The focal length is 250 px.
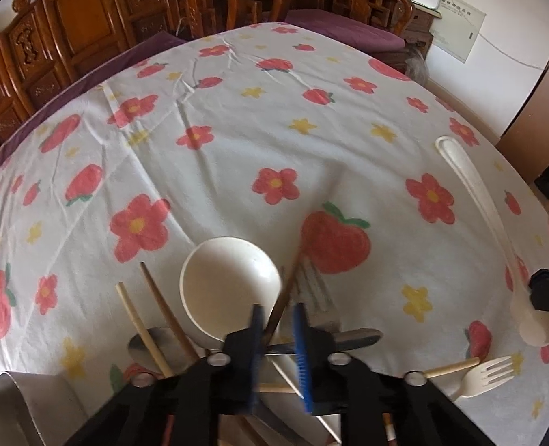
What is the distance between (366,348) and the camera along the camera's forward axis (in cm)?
13.0

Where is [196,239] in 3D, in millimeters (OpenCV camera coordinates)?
(-53, 11, 165)

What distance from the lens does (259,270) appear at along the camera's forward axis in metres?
0.137

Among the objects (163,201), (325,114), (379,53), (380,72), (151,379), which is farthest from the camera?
(379,53)

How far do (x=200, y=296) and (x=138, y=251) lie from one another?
0.226 ft

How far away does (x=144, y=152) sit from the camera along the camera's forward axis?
20.9 cm

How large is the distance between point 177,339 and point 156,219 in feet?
0.295

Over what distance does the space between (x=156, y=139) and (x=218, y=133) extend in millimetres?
64

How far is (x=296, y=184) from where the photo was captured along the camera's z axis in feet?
0.621

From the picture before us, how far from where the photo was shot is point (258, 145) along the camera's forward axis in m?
0.210

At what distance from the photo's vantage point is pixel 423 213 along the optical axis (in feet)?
0.593

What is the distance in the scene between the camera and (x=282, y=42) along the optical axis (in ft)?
1.167

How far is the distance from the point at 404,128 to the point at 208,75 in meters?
0.250

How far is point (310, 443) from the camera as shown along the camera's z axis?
0.101m

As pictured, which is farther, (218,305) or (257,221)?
(257,221)

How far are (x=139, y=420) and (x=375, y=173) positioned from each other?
0.718 ft

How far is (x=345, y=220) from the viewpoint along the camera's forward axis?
17.4cm

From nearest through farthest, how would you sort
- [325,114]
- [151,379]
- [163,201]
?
[151,379], [163,201], [325,114]

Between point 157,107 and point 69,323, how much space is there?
23.9 cm

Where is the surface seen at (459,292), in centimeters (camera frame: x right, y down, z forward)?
(14.2, 4.9, 14.7)

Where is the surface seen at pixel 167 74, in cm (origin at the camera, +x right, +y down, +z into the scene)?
(-15.5, -22.1, 29.4)

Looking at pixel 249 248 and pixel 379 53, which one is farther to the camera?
pixel 379 53
